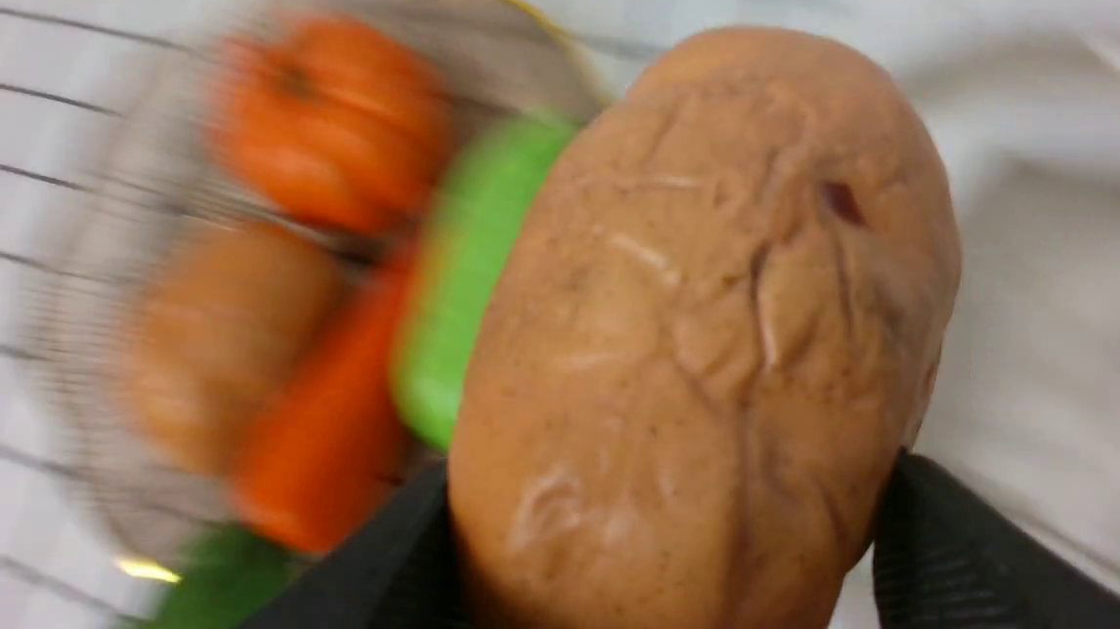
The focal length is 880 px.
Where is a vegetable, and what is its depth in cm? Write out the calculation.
Location: (332, 137)
Opposite edges: (318, 221), (352, 18)
Size in pixels = √((352 − 318)² + (221 − 18)²) = 206 px
True size ≈ 7.8 cm
Distance from the camera = focal length × true size / size in pixels = 880 × 7.8 / 206 = 33.3 cm
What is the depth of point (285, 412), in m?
0.299
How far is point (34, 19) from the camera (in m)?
0.430
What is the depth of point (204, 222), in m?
0.385
